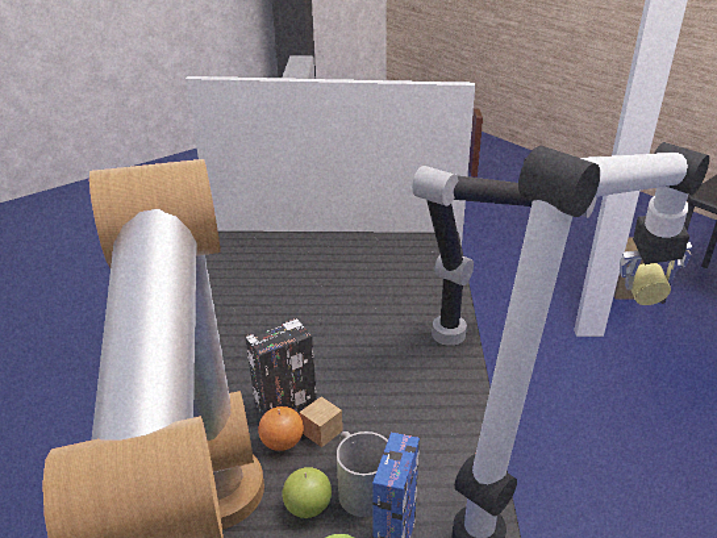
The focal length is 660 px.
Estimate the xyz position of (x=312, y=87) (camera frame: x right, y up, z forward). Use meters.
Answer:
(-0.101, 0.409, 1.530)

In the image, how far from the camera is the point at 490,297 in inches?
99.59

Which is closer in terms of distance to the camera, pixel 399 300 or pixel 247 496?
pixel 247 496

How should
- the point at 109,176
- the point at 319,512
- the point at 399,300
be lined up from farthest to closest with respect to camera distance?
the point at 399,300
the point at 319,512
the point at 109,176

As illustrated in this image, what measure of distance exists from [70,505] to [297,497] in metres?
0.50

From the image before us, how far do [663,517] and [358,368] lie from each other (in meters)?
1.01

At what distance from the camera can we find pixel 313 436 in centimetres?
112.0

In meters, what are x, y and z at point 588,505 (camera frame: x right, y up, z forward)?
(0.620, -0.639, 1.712)

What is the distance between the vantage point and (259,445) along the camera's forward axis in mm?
1126

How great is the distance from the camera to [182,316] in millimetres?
649

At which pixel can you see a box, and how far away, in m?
[282,367], 1.115 m

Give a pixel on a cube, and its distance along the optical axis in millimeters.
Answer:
(321, 421), 1100 millimeters

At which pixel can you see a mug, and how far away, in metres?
(362, 461), 1.047 metres

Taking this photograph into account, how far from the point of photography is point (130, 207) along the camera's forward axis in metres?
0.71

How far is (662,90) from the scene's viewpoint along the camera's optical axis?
1825 mm

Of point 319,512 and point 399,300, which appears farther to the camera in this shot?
point 399,300

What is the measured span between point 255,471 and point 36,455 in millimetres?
1180

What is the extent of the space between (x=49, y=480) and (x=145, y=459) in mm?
67

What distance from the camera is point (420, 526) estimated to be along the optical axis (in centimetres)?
97.9

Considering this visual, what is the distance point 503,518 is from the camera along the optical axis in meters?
0.95

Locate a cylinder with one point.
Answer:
(650, 284)
